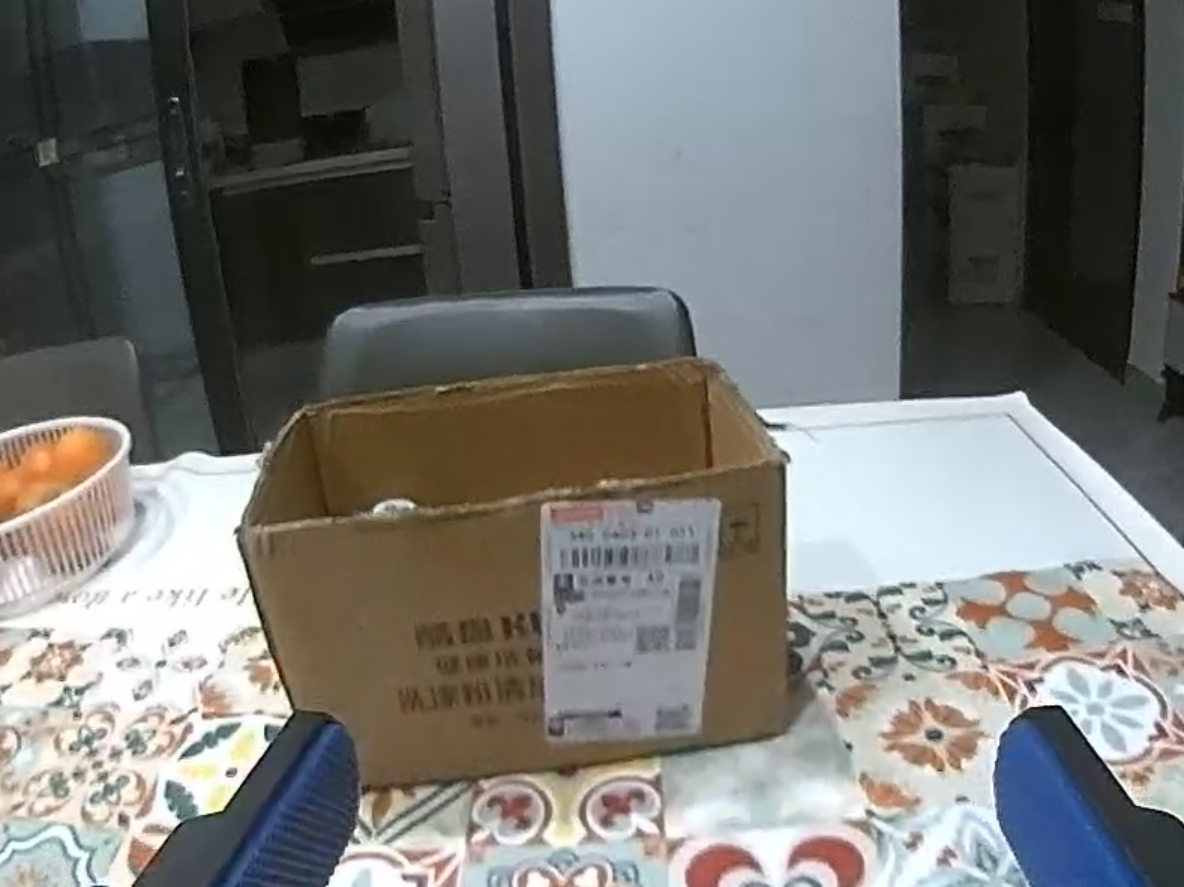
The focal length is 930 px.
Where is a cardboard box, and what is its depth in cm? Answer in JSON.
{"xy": [581, 590], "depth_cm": 38.4}
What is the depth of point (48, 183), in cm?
154.6
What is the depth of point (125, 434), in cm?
68.8
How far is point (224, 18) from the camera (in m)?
3.147
